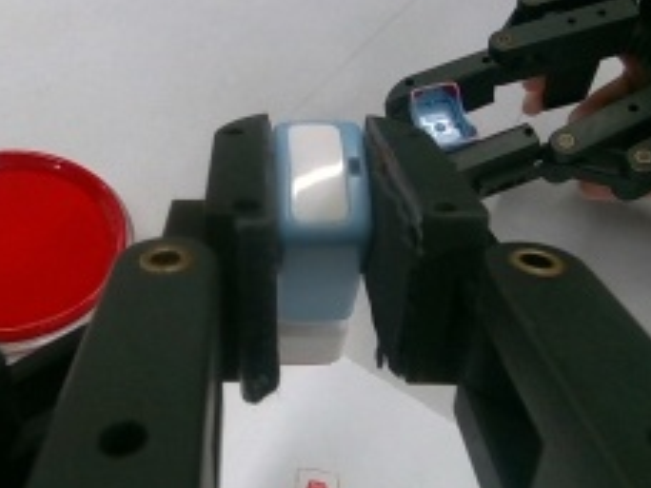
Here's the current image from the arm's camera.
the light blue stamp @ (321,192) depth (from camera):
4.0 in
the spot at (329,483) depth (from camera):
7.6 in
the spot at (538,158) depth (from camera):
8.1 in
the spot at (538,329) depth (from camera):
2.7 in
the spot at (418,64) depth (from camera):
13.6 in
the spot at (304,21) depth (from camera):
13.5 in
